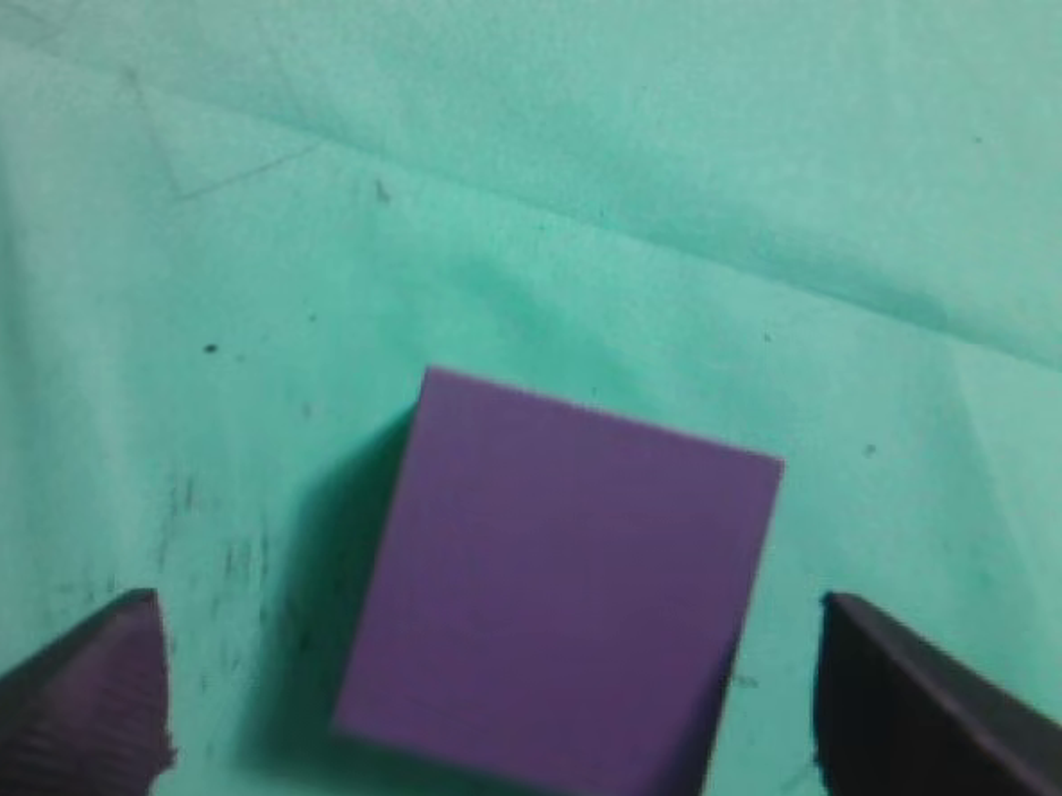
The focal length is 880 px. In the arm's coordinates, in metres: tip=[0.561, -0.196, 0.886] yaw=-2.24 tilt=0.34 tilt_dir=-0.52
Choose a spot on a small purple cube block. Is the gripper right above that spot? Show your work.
Small purple cube block: pixel (559, 612)
Spot straight below the gripper: (487, 553)
Gap right in the picture ≈ 0.011 m
Gap up in the picture ≈ -0.009 m
Picture right, in the arm's axes = (cos(yaw), sin(yaw)) = (cos(-2.24), sin(-2.24)) = (-0.620, -0.784)
Picture up, in the arm's axes = (-sin(yaw), cos(yaw)) = (0.784, -0.620)
Move = gap right × picture right + gap up × picture up = 0.011 × (-0.620, -0.784) + (-0.009) × (0.784, -0.620) = (-0.014, -0.003) m
Target = tip + move = (0.561, -0.196) + (-0.014, -0.003) = (0.547, -0.199) m
Distance to move = √((-0.014)² + (-0.003)²) = 0.014 m
Lined up (within 0.02 m)? 0.014 < 0.02, so yes
